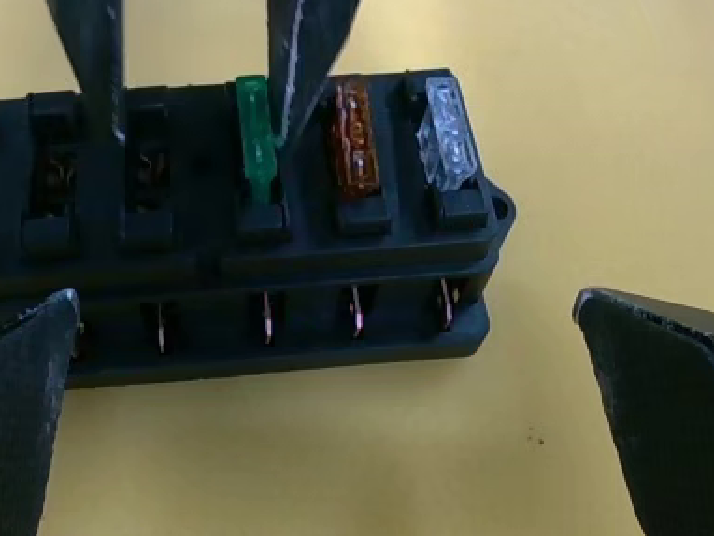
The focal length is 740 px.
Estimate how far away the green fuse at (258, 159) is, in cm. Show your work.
Real span ≈ 2.1 cm
Endpoints: (251, 78), (263, 204)
Apparent span = √((263 - 251)² + (204 - 78)²) = 127 px
Distance from the camera = focal length × real span / apparent span = 740 × 2.1 / 127 = 12.2 cm
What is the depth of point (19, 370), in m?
0.08
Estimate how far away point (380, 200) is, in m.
0.11
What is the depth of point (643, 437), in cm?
8.5
